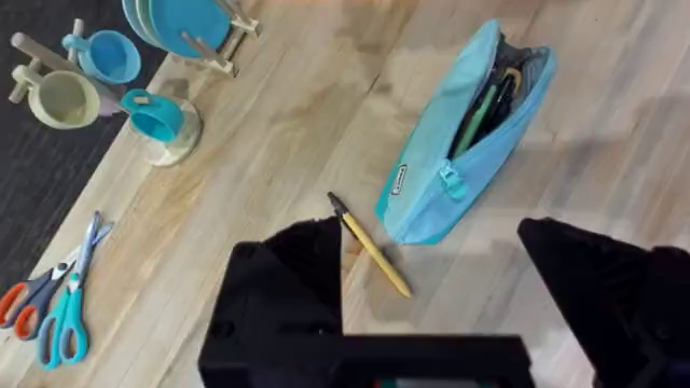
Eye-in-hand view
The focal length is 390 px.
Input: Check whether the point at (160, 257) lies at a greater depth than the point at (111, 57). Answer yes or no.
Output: Yes
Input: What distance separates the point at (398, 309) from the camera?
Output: 0.416 meters
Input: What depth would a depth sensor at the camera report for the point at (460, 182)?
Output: 0.352 meters
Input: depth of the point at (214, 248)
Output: 0.494 meters
